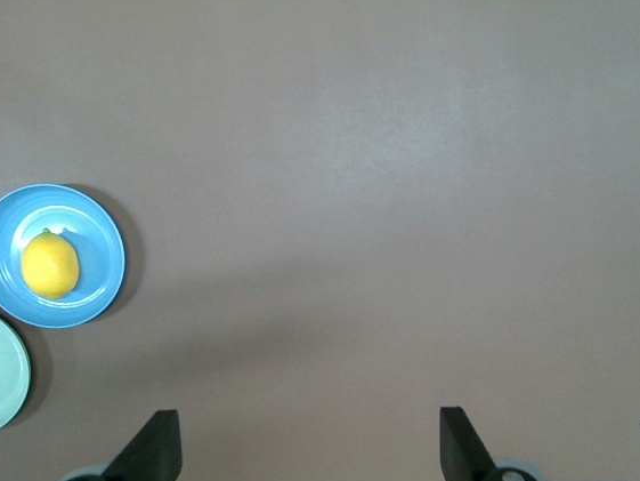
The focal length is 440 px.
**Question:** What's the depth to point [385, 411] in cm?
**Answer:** 64.6cm from the camera.

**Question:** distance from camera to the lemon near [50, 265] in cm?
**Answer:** The depth is 57.4cm.

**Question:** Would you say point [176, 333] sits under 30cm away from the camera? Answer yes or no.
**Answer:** No.

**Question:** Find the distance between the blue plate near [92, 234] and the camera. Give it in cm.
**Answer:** About 61.9cm from the camera.

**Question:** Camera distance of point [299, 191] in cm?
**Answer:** Close to 61.9cm.

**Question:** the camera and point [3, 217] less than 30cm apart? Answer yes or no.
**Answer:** No.

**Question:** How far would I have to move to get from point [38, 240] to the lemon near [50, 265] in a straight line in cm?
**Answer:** I get 3.8cm.

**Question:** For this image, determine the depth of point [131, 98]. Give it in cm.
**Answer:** The depth is 61.1cm.

